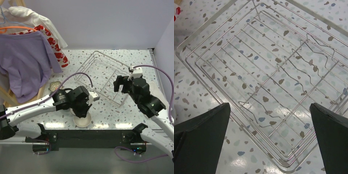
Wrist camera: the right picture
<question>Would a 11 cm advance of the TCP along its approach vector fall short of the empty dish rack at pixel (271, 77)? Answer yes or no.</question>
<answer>yes</answer>
